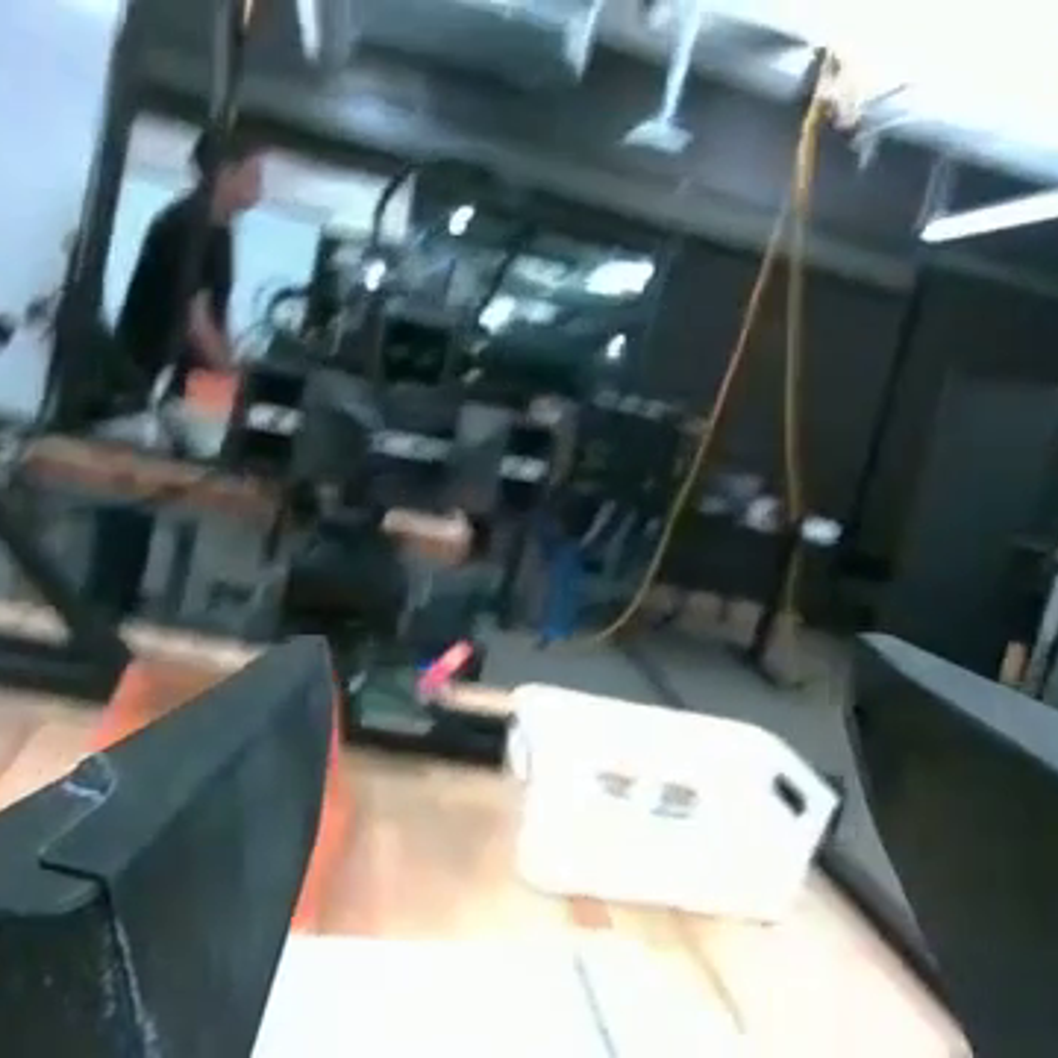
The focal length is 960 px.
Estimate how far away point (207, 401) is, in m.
2.16
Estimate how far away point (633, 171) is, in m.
4.36
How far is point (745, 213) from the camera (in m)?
4.48
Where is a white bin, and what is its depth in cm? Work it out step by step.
Position in the image: (680, 809)
Edges: (526, 785), (817, 840)
Apparent span = sqrt((817 - 526)^2 + (840 - 785)^2) = 296 px
Real span: about 18.3 cm
Distance = focal length * real span / apparent span = 960 * 18.3 / 296 = 59.4 cm
